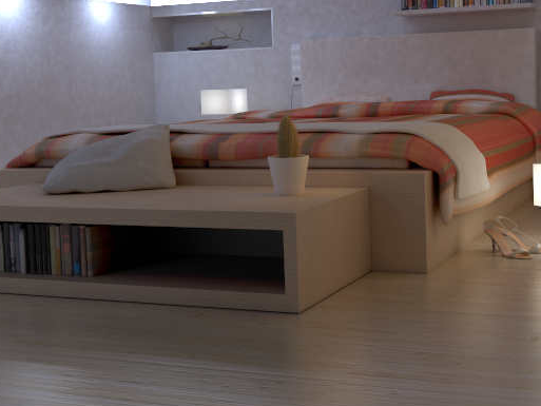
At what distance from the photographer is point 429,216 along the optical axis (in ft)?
10.9

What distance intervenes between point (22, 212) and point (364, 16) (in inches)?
148

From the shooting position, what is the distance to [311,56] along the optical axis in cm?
653

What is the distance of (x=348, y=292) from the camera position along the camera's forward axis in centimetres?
307

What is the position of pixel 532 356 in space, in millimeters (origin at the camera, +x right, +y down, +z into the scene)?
(642, 378, 2284)

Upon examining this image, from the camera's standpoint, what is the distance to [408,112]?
5.22 m

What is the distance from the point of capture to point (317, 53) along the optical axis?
6.51m

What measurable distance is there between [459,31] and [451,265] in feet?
10.2

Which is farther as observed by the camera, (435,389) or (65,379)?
(65,379)

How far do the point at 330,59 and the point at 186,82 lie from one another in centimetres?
124

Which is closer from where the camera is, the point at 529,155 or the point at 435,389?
the point at 435,389

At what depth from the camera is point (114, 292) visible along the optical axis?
3.11 metres

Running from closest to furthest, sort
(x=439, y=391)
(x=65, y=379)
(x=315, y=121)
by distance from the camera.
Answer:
(x=439, y=391)
(x=65, y=379)
(x=315, y=121)

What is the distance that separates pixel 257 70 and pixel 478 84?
1678 mm

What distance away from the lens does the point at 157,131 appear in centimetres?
378

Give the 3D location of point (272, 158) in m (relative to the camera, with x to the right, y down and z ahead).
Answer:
(0.01, -0.15, 3.19)

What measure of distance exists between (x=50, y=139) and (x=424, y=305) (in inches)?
78.8

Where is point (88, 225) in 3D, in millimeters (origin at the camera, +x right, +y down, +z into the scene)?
(-617, 73, 3242)

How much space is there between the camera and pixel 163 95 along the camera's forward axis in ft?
23.7

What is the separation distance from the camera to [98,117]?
6624 millimetres

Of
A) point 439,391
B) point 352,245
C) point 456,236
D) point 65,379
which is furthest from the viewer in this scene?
point 456,236

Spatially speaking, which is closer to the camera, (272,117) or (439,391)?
(439,391)

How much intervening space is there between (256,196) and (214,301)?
443mm
